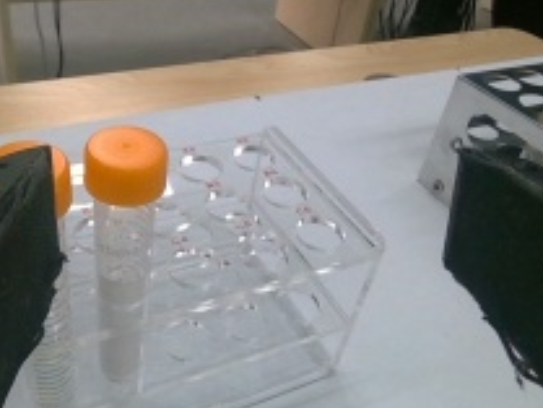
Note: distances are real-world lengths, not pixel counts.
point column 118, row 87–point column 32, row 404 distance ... 32 cm
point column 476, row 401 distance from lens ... 25 cm
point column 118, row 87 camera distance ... 44 cm
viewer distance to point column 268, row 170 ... 23 cm
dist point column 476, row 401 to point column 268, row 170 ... 13 cm
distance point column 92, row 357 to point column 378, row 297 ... 16 cm
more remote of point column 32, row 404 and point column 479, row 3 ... point column 479, row 3
